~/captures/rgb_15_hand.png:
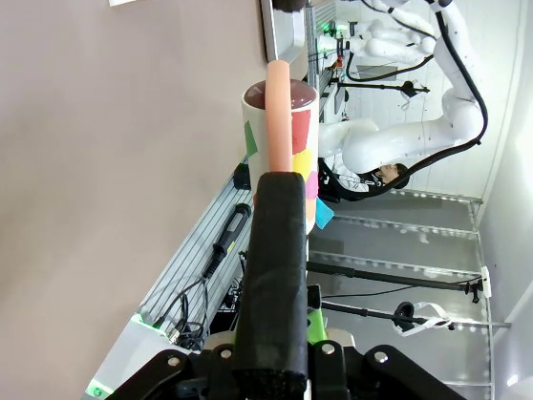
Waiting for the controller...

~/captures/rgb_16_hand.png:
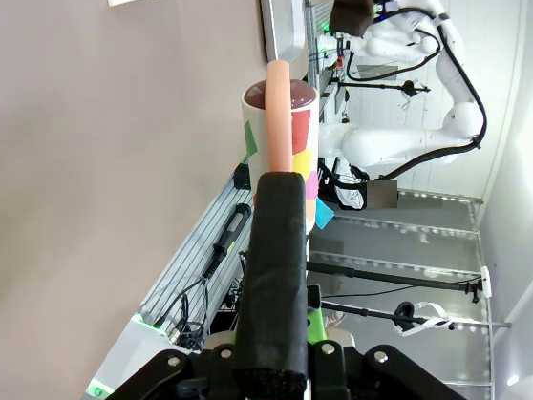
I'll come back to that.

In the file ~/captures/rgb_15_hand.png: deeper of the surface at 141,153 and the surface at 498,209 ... The surface at 498,209
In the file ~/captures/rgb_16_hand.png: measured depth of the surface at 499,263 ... 3.05 m
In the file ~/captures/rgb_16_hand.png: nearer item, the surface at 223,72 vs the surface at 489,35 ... The surface at 223,72
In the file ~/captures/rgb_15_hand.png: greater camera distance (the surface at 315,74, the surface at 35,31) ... The surface at 315,74
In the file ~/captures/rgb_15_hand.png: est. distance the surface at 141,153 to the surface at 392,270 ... 3.51 m
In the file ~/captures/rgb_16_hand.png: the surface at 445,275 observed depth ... 3.30 m
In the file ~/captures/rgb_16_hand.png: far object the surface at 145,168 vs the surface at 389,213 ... The surface at 389,213
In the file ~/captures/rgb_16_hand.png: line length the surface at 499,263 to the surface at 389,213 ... 1.51 m
